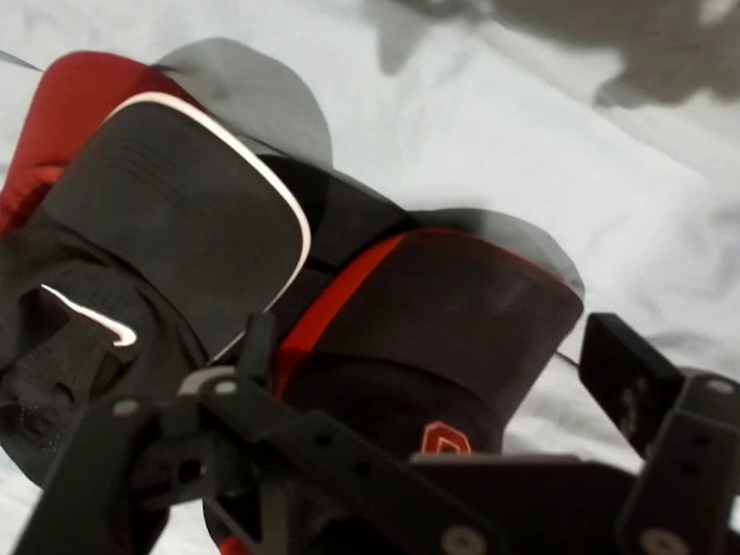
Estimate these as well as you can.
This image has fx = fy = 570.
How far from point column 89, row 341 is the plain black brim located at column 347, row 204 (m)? They're about 0.157 m apart.
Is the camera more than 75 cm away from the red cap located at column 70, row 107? nope
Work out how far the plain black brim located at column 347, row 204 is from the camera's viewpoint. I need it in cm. Close to 30.2 cm.
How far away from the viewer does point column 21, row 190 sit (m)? Roughly 0.293 m.
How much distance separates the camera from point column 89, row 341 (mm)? Maybe 295 mm.
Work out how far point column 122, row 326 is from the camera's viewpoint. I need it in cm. Roughly 25.3 cm from the viewpoint.
